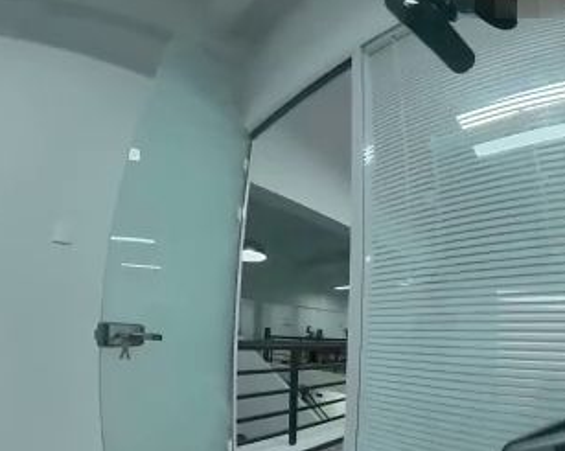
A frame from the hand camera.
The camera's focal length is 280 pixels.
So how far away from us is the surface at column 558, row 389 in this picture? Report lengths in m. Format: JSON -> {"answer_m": 0.37}
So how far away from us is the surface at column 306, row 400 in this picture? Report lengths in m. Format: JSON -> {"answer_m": 2.42}
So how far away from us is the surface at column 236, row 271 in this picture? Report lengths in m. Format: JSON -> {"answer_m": 1.63}
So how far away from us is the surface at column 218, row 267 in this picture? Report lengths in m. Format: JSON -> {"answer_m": 1.43}
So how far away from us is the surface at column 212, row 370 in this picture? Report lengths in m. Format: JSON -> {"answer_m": 1.24}
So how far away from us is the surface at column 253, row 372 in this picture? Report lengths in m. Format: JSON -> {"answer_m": 1.92}
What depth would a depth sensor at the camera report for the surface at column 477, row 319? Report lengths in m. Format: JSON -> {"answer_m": 0.58}
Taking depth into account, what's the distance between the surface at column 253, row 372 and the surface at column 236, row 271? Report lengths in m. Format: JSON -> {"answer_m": 0.90}
